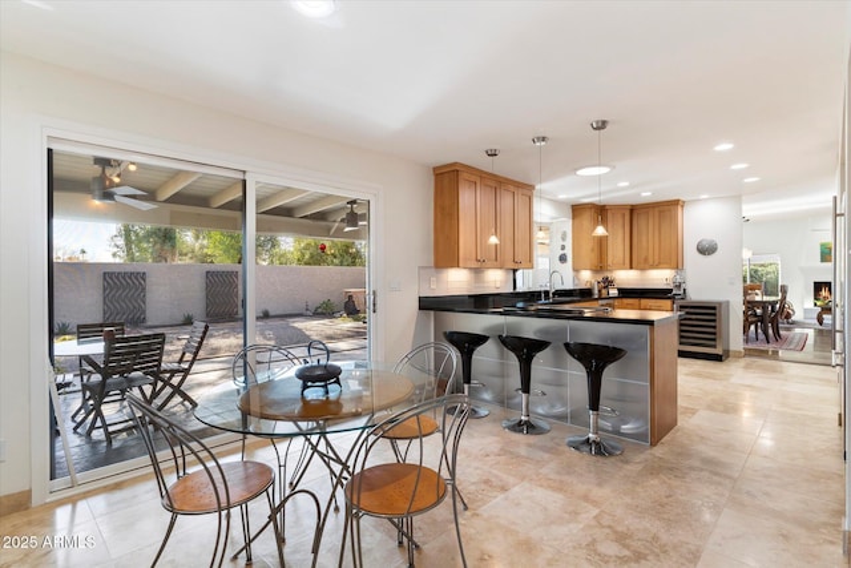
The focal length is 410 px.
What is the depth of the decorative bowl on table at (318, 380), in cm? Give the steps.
Opposite edges: (294, 375), (341, 375)
Actual size ~ 23.2 cm
Size in the image = 341 - 294 = 47 px
Depth = focal length * actual size / size in the image = 410 * 23.2 / 47 = 202.4 cm
